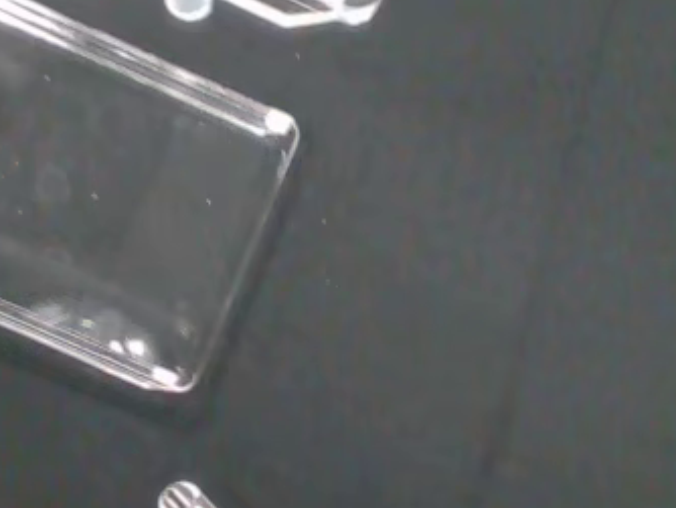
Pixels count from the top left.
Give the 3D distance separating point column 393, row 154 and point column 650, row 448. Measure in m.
Approximately 0.120 metres.

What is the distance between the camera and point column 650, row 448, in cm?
38.4 centimetres.

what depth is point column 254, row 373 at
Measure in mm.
About 360 millimetres from the camera.

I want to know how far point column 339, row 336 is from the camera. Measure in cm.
The camera is 37.1 centimetres from point column 339, row 336.

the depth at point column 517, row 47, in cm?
42.5 centimetres.

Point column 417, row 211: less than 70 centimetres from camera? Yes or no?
yes

